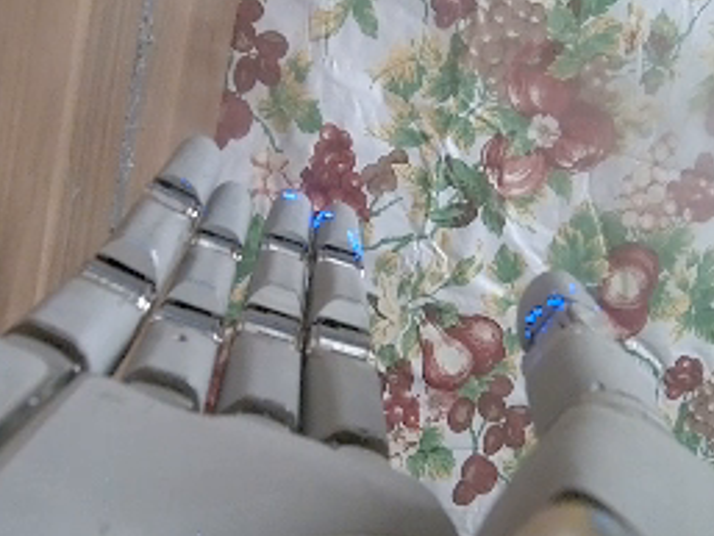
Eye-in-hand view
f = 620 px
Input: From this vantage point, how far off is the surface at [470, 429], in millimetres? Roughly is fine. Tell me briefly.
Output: Roughly 641 mm from the viewpoint.
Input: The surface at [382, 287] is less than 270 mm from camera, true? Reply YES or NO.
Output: NO
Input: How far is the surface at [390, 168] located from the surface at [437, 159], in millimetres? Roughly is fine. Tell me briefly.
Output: It comes to 46 mm.
